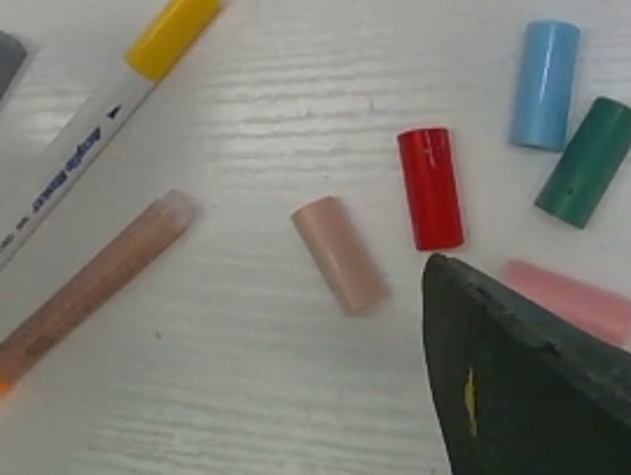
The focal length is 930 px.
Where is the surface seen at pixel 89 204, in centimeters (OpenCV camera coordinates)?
(-6.7, -1.0, 26.8)

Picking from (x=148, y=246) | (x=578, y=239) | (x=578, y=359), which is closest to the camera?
(x=578, y=359)

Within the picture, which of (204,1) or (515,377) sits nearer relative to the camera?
(515,377)

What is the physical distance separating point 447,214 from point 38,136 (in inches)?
4.90

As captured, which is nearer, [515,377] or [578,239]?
[515,377]

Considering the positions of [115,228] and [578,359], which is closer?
[578,359]

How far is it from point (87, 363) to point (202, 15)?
107 millimetres

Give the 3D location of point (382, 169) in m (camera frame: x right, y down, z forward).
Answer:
(0.017, -0.018, 0.245)

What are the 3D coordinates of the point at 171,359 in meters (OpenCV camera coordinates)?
(-0.041, 0.034, 0.263)

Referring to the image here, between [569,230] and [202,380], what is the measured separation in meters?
0.10

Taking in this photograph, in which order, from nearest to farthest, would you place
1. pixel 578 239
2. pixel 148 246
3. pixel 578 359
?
pixel 578 359 → pixel 578 239 → pixel 148 246

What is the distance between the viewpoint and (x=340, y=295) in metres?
0.24

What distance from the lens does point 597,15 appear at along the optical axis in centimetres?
23.0

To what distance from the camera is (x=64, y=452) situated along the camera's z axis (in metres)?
0.27

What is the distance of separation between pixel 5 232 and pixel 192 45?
3.18 inches

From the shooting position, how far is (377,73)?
244 mm

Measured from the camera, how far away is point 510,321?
11.7 centimetres

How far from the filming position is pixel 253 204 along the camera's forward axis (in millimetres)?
255

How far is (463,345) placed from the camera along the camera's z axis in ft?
0.43

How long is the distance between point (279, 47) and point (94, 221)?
0.07 m

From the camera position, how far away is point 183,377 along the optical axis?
0.26 metres

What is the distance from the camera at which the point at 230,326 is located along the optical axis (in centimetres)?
25.8

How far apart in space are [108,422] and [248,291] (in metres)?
0.06
